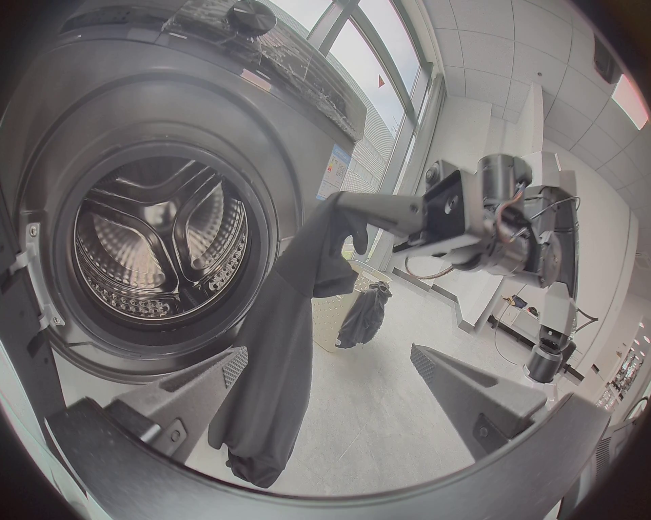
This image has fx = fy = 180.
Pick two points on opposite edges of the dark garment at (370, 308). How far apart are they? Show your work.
Physical size ≈ 31.4 cm
Edge pixels: (347, 348), (386, 282)
Apparent size = √((386 − 347)² + (348 − 282)²) = 77 px
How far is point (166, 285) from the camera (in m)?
0.422
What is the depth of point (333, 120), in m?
0.256
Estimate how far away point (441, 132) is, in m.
1.784
